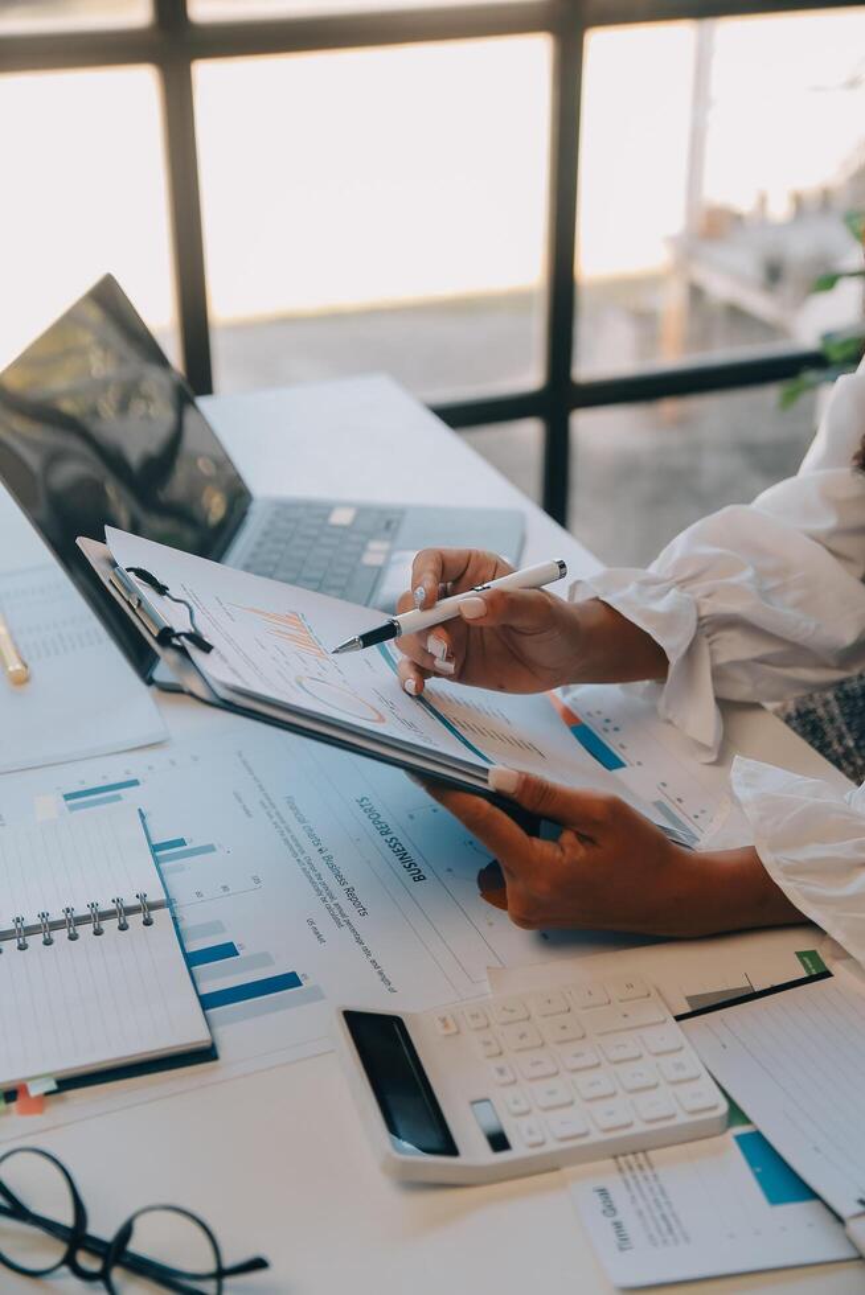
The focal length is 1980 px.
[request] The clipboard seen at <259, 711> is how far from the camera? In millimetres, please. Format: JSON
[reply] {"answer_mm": 879}
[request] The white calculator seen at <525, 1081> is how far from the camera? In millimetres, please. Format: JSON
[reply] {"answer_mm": 859}
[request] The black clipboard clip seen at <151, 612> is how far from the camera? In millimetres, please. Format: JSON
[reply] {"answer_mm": 924}
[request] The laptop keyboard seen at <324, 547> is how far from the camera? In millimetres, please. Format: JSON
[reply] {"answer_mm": 1290}
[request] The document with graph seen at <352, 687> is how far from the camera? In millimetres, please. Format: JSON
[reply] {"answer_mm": 982}
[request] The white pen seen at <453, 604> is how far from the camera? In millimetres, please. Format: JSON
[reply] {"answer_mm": 1069}
